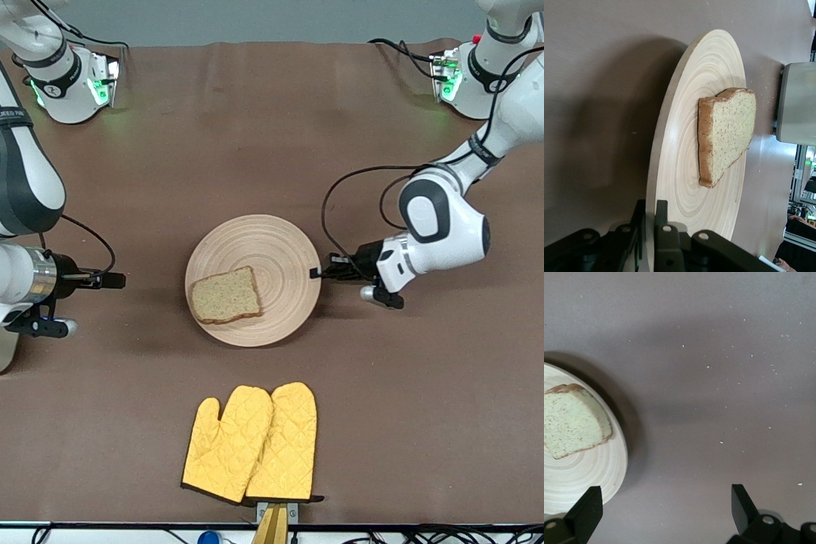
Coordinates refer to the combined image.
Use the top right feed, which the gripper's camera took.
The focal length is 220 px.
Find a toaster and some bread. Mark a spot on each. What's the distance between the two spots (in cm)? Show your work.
Toaster: at (811, 104), depth ≈ 61.3 cm
Bread: at (726, 136), depth ≈ 26.9 cm
Offset across the image ≈ 34.8 cm
Depth offset = 61.3 − 26.9 = 34.4 cm
Distance = √(offset across the image² + depth offset²) = √(34.8² + 34.4²) = 48.9 cm
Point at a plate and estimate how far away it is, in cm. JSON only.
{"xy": [681, 170], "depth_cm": 23.0}
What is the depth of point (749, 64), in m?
0.437
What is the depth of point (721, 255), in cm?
9.6
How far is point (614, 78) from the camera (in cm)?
18.0
